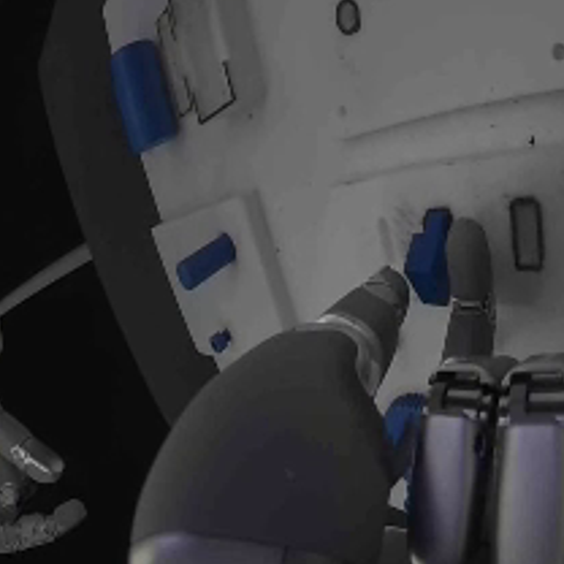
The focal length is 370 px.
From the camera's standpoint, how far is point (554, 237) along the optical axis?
10.9cm

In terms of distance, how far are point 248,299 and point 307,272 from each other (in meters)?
0.048

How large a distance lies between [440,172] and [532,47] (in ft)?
0.171

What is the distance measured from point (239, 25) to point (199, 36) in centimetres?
2.3

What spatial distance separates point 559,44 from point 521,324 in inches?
3.76

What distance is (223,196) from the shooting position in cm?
24.4

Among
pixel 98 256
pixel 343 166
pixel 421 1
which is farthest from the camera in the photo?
pixel 98 256

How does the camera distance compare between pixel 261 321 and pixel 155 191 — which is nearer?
pixel 261 321

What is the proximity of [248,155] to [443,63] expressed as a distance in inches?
4.87

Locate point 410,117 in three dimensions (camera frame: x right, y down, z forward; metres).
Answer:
(0.047, -0.052, 0.134)

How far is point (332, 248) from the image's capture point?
0.629 ft

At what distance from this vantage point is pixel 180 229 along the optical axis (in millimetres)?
269

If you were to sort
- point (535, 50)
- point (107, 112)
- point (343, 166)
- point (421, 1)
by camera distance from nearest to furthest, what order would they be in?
point (535, 50), point (421, 1), point (343, 166), point (107, 112)

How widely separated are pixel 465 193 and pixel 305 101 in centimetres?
8.6

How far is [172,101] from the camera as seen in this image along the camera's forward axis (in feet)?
0.790

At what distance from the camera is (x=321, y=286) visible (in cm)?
21.3

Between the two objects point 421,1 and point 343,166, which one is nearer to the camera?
point 421,1

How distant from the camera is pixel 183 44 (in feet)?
0.647

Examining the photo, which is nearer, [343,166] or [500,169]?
[500,169]

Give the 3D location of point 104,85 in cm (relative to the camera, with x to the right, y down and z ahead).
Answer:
(-17.3, -14.5, 32.6)

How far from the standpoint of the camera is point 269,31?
0.572ft

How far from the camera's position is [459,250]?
0.378ft

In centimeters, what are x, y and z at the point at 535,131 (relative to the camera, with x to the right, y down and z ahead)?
(8.8, -4.7, 10.9)
